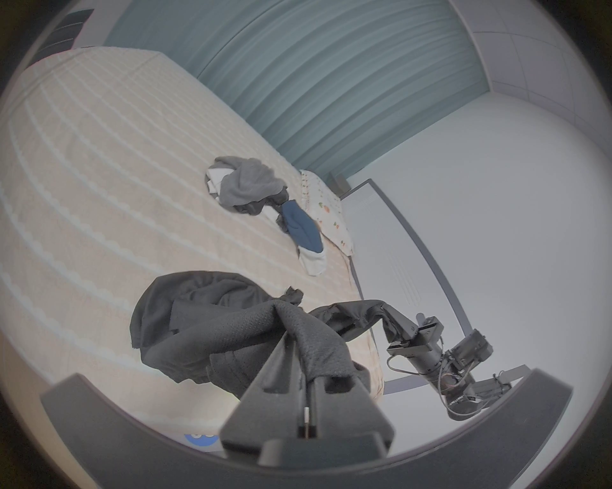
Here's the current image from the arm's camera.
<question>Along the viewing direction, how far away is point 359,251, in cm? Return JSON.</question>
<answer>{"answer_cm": 105.0}</answer>
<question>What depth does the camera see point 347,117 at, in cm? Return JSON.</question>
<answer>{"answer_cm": 123.3}</answer>
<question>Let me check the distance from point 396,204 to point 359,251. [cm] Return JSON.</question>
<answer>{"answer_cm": 43.9}</answer>
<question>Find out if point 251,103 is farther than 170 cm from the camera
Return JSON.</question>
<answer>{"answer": false}</answer>
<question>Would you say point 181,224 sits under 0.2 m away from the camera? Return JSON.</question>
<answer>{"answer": false}</answer>
